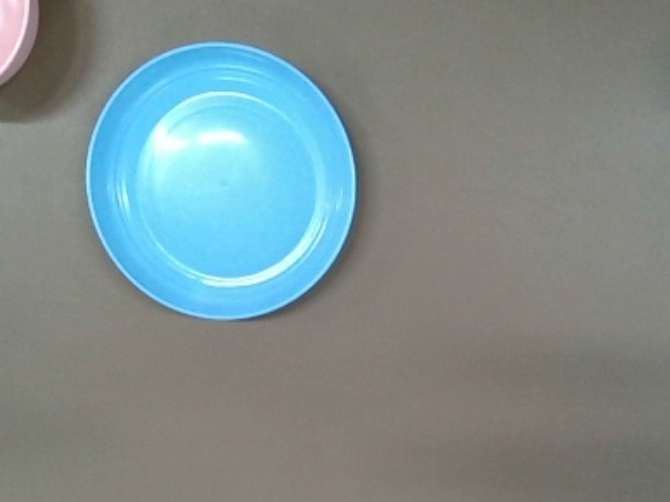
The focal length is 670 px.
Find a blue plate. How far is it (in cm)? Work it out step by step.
Pixel: (224, 184)
Edges: (220, 44), (220, 319)
Size in the image = 319 - 44 = 275 px
Actual size ≈ 19.9 cm
Depth = focal length · actual size / size in the image = 670 · 19.9 / 275 = 48.5 cm
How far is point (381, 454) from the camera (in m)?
0.554
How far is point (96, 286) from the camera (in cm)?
53.2
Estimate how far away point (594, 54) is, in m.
0.488
